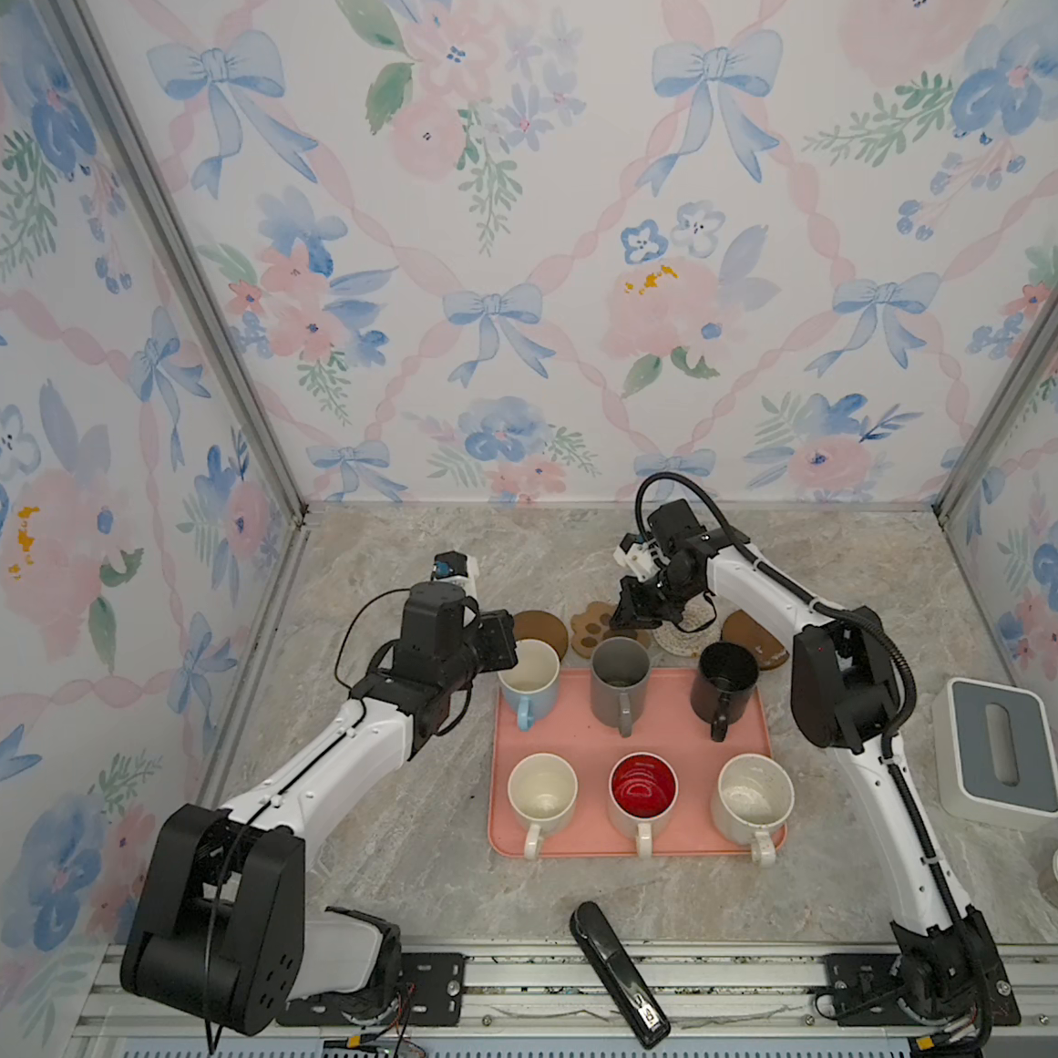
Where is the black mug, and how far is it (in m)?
(724, 685), 0.970 m
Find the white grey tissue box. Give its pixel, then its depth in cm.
(997, 763), 87.3 cm
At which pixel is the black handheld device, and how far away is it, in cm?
(620, 976), 72.3 cm
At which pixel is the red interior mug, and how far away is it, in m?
(644, 788), 0.885 m
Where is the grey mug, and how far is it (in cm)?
(620, 670), 91.8 cm
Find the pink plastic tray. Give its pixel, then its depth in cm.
(672, 728), 95.3 cm
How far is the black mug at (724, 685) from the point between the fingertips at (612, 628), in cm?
19.4
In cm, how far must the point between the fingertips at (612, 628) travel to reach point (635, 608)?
10.9
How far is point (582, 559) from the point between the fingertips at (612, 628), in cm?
15.4
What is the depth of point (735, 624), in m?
1.062
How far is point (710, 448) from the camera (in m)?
1.176
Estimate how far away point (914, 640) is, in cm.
105.4
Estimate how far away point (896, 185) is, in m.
0.855
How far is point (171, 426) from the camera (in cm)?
91.1
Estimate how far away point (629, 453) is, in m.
1.180
